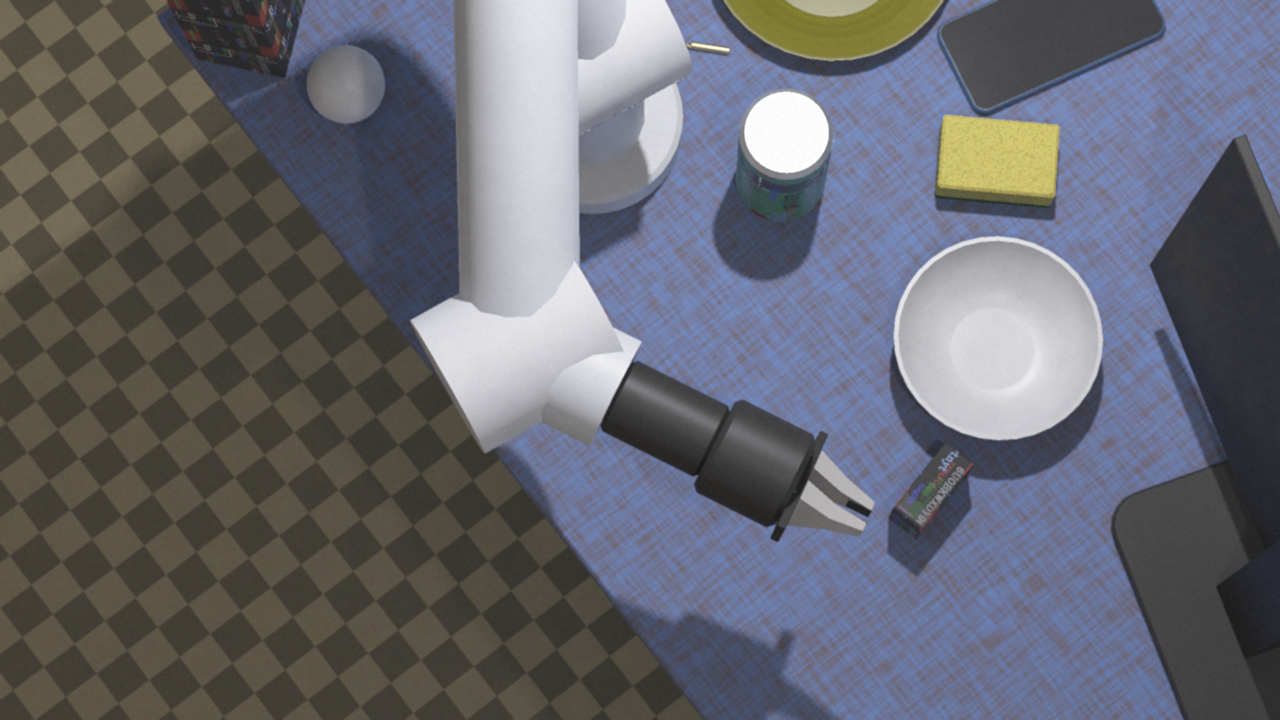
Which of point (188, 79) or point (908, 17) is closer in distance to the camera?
point (908, 17)

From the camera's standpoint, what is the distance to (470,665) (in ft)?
9.722

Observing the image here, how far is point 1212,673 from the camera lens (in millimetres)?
2014

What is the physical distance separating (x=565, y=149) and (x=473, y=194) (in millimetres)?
65

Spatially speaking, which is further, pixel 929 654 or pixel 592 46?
pixel 929 654

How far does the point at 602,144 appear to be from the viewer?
202.6 cm

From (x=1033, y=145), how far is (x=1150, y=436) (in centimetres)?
22.7

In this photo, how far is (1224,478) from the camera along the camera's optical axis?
204.4 cm

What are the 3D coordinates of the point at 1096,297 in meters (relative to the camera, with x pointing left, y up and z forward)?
(-0.334, 0.046, 2.084)

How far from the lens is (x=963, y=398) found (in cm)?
206.2

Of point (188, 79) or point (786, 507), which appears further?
point (188, 79)

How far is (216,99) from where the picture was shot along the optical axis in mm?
3098

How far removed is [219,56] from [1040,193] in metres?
0.612

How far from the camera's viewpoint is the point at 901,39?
2103 millimetres

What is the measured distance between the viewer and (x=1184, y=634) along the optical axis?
6.629 ft

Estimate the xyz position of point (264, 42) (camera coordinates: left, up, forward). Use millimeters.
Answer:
(270, 228, 2048)

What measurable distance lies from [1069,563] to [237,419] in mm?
1227

